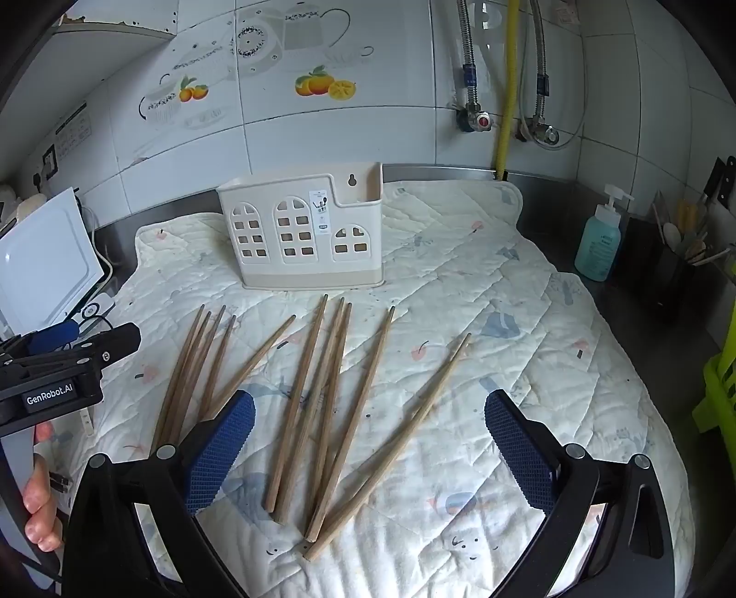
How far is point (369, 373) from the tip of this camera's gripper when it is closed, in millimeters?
109

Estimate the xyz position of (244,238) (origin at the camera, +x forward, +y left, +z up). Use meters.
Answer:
(0.315, 0.149, 0.091)

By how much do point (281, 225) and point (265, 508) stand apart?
27.4 cm

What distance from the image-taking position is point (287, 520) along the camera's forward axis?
0.477 feet

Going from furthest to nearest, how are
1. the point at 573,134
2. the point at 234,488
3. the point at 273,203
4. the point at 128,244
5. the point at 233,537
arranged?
the point at 128,244 → the point at 573,134 → the point at 273,203 → the point at 234,488 → the point at 233,537

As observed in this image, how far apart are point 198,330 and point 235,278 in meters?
0.112

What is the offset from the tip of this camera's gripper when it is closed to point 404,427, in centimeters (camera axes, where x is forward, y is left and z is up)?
(7.1, -2.7, -5.0)

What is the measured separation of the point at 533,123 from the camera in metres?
0.349

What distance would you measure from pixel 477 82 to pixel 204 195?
0.529 meters

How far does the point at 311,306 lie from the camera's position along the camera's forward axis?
322 mm

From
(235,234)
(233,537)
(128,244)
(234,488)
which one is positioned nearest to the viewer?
(233,537)

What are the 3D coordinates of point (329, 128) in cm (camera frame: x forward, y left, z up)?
(39.9, 6.3, 30.9)

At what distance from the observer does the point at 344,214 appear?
28.9 cm

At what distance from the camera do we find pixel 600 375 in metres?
0.210

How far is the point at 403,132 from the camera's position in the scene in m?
0.407

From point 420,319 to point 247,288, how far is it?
9.10 inches

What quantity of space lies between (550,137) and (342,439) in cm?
50.9

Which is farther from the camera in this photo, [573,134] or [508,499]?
[573,134]

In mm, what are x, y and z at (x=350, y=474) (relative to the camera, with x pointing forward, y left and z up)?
(173, 12, -112)

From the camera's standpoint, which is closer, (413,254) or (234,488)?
(234,488)

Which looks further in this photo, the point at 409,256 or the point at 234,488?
the point at 409,256

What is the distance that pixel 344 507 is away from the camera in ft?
0.500

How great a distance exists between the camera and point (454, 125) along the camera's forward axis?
0.395 m

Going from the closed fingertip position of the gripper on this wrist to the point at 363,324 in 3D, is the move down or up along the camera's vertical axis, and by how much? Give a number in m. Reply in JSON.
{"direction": "up", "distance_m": 0.024}

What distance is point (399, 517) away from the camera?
0.146 metres

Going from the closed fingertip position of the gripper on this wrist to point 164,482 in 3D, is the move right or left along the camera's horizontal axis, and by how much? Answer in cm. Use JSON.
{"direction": "left", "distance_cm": 5.2}

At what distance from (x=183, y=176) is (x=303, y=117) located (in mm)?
262
